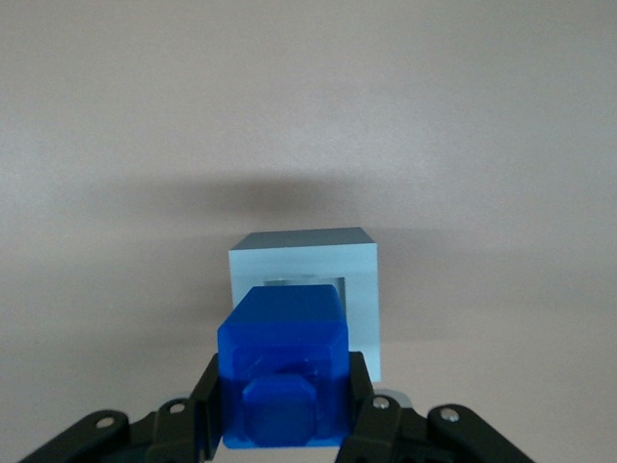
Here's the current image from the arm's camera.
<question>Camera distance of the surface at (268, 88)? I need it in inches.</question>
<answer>11.6</answer>
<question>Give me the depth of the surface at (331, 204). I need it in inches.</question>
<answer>12.0</answer>
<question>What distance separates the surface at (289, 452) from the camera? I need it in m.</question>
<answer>0.332</answer>
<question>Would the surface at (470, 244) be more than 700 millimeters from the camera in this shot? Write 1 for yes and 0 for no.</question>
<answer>0</answer>
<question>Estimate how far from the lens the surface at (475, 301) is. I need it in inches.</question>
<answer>12.4</answer>
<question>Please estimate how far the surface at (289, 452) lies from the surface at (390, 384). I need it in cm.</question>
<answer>10.9</answer>
